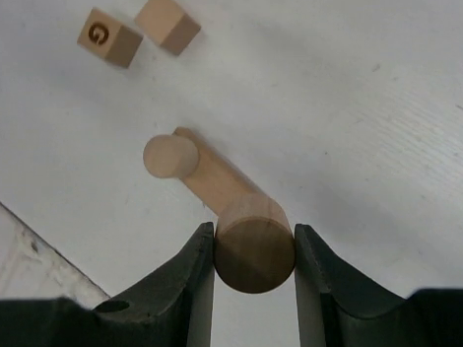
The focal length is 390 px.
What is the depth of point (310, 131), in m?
0.274
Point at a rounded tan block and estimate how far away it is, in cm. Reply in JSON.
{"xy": [255, 251], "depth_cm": 13.4}
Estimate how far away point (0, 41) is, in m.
0.339
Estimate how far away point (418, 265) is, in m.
0.258
